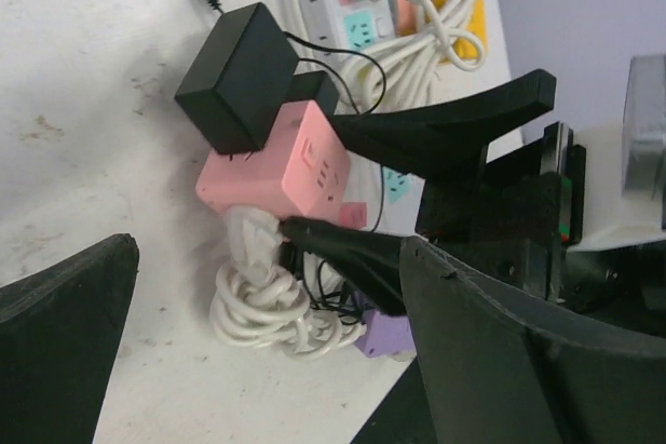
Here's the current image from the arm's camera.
If this photo were rotated 180 degrees, which side of the white power strip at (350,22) would the black adapter at (229,97) be on: right or left? -> right
If you reflected this image in a mirror held along its bottom edge, would the reflection show the black adapter at (229,97) to the right or left of the white power strip? -> left
If you pan a magnifier downward starting at the photo's top edge, which of the white power strip or the black adapter at (229,97) does it pass over first? -> the white power strip
If the pink adapter at (286,179) were moved to exactly where the white power strip is, would it look bigger in the photo? -> no
